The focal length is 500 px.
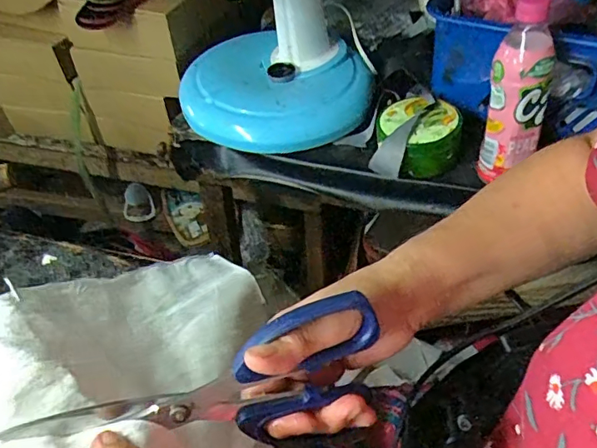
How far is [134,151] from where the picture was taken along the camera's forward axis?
1032 millimetres

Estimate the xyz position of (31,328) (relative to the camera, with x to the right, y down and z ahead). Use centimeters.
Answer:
(-15.3, 6.0, 28.7)

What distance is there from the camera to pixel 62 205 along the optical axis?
135.5cm

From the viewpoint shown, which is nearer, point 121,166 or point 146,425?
point 146,425

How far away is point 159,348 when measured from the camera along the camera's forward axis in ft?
1.152

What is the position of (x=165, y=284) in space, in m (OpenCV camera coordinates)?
(-0.104, 0.047, 0.394)

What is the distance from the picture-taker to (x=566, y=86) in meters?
0.544

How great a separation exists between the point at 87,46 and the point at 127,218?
1.657 ft

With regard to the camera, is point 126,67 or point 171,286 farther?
point 126,67

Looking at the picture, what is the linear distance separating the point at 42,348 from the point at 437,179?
493mm

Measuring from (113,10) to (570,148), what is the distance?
705 mm

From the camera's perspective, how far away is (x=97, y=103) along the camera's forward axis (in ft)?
3.257

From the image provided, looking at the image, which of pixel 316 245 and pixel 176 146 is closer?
pixel 176 146

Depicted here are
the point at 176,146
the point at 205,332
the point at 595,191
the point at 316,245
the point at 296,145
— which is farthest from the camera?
the point at 316,245

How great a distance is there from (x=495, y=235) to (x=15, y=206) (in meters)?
1.348

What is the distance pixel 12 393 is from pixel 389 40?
28.32 inches

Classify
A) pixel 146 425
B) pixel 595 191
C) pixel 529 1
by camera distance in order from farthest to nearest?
pixel 529 1 → pixel 595 191 → pixel 146 425

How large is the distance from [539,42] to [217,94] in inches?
16.34

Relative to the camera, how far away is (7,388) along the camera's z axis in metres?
0.251

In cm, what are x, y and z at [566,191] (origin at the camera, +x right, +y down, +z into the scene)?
(18.1, -2.2, 33.9)

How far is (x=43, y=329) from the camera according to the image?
293 mm

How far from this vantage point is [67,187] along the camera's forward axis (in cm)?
132.3

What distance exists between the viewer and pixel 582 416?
221 millimetres
